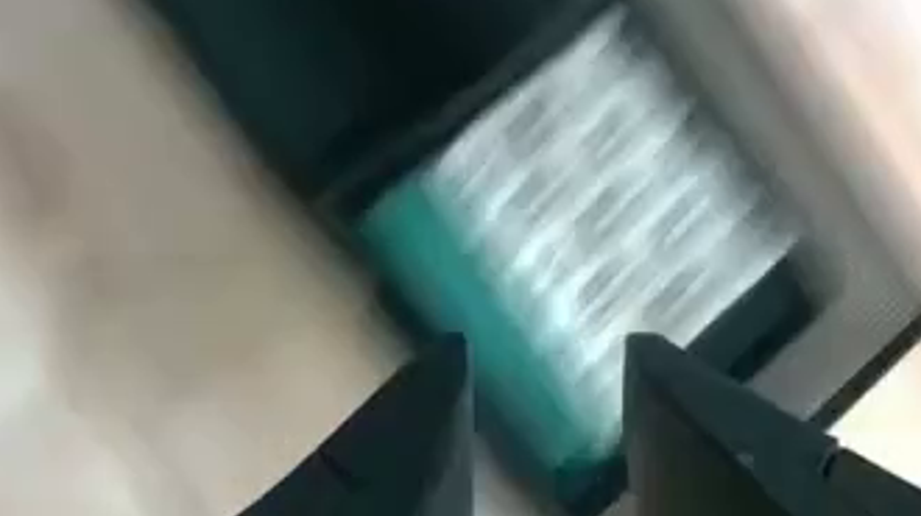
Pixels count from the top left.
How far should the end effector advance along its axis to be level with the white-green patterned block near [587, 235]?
112 millimeters

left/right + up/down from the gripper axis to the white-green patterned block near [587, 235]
15 millimeters to the right, then 26 millimeters down

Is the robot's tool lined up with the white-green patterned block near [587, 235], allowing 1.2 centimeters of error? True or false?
False

